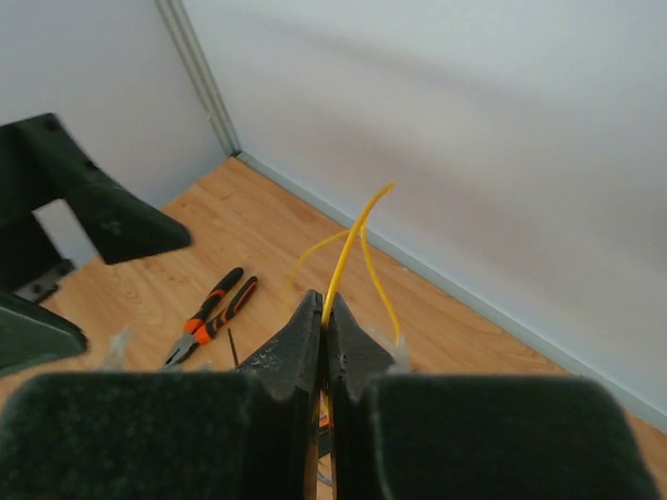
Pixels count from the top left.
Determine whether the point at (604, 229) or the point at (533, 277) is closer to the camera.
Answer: the point at (604, 229)
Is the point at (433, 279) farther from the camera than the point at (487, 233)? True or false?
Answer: true
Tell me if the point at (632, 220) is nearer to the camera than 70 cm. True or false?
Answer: true
